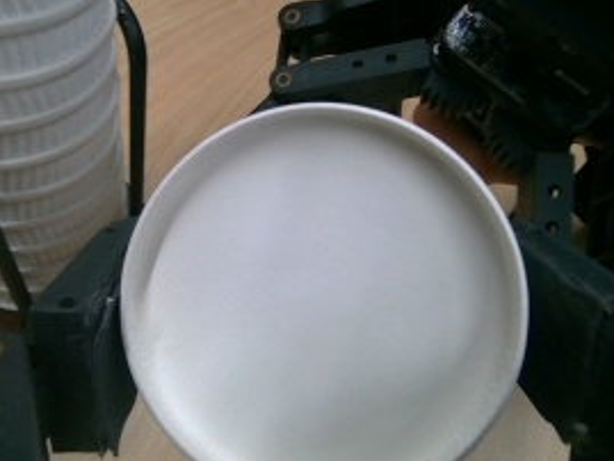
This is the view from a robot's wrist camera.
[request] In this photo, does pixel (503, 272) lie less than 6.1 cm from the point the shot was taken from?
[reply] No
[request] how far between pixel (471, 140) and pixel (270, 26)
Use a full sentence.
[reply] Pixel (270, 26) lies at a distance from pixel (471, 140) of about 30.1 cm.
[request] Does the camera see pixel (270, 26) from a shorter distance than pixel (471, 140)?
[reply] No
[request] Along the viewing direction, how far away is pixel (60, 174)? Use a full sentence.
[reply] The range from the camera to pixel (60, 174) is 15.7 cm.
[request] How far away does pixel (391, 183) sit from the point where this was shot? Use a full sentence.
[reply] Pixel (391, 183) has a depth from the camera of 8.0 cm.
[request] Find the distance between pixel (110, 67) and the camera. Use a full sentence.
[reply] Pixel (110, 67) appears at a camera distance of 15.5 cm.
